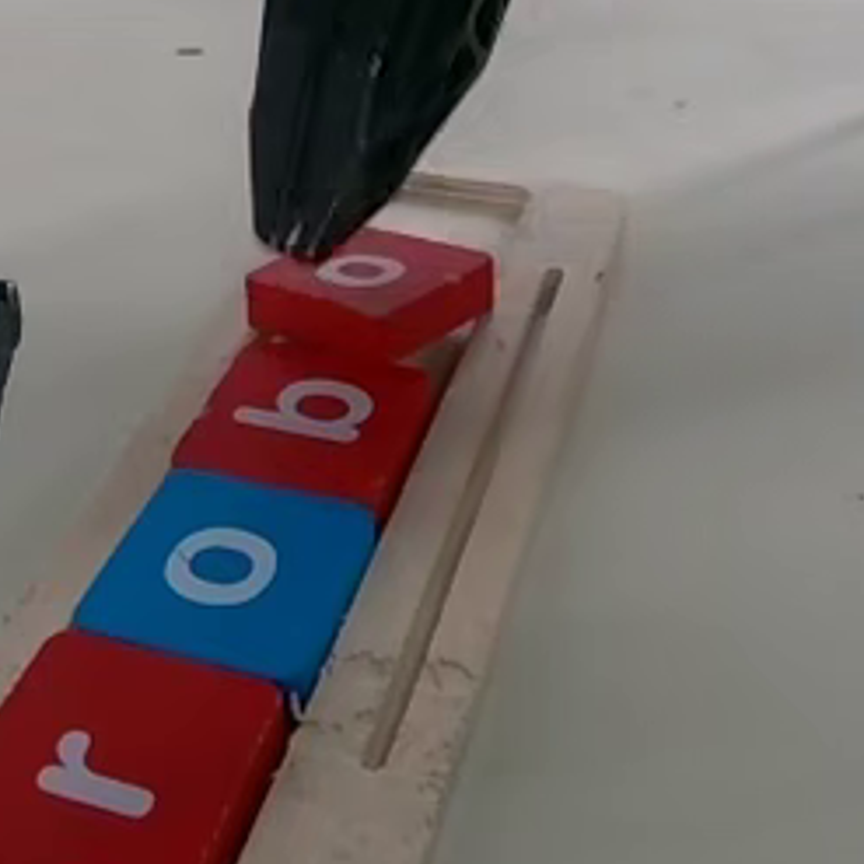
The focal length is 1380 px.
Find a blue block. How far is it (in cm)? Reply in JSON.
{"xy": [236, 575], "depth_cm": 18.7}
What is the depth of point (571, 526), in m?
0.21
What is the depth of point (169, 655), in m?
0.17
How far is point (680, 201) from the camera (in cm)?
29.4
